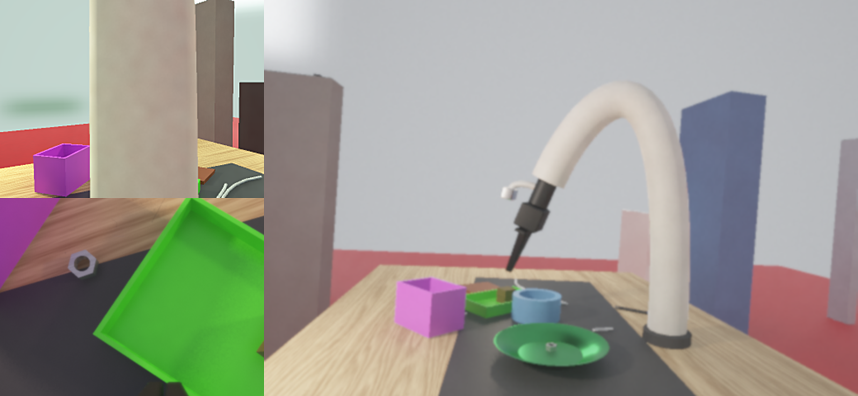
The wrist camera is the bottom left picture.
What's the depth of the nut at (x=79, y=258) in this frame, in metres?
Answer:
Roughly 0.247 metres.
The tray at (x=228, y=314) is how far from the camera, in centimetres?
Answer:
About 23.1 centimetres.
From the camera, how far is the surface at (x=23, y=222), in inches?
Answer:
Estimated at 9.4 inches.
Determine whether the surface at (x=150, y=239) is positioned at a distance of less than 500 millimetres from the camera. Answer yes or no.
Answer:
Yes.
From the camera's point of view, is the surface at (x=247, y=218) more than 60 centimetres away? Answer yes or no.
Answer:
No.
